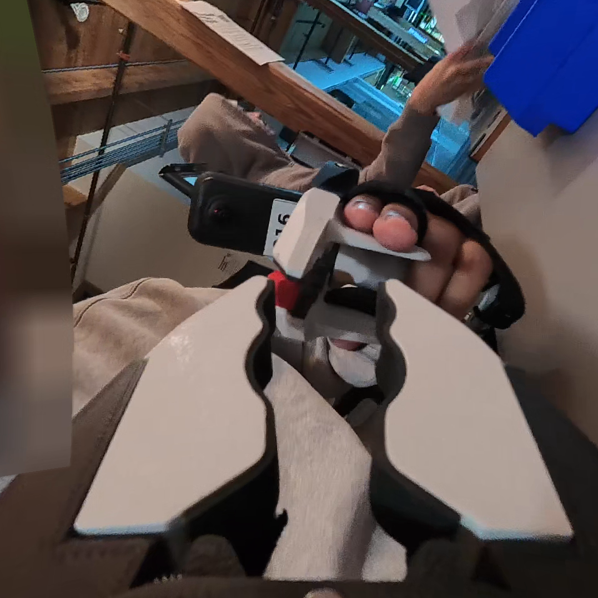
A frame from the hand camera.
The spot at pixel (120, 192) appears at a camera distance of 448.0cm.
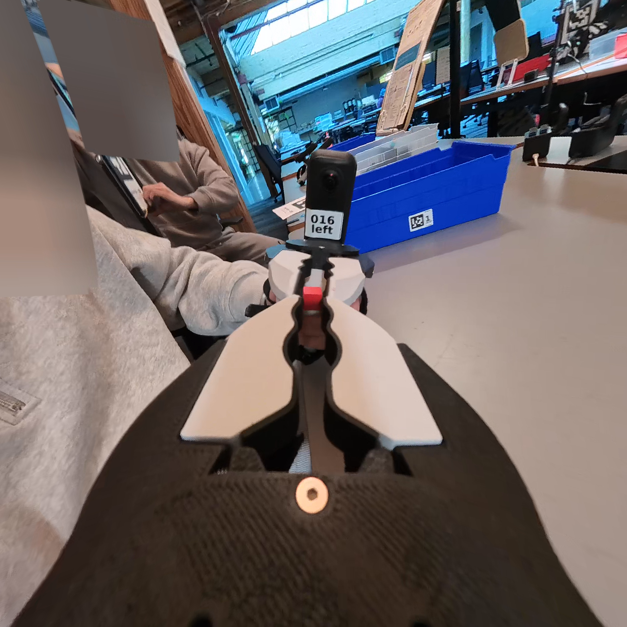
The spot at pixel (356, 241) appears at a camera distance of 48.7cm.
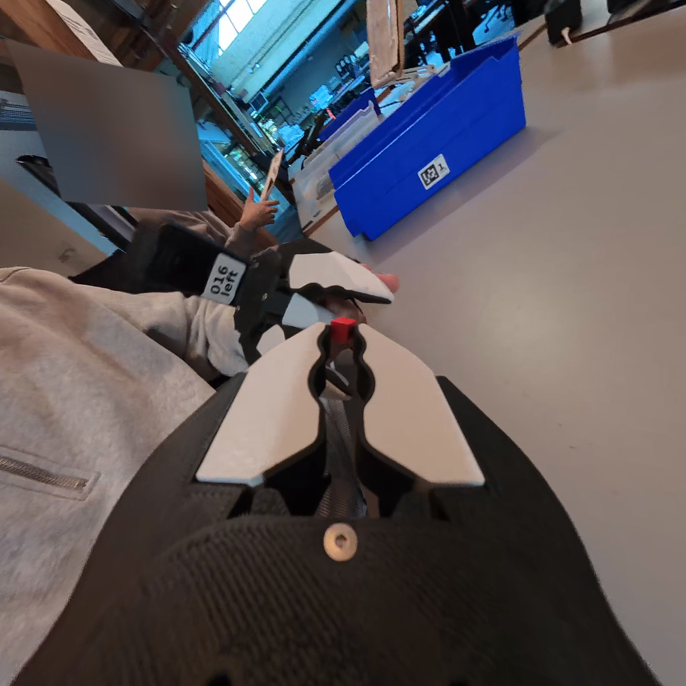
The small red cube at (342, 329) appears at a camera distance of 13.7cm.
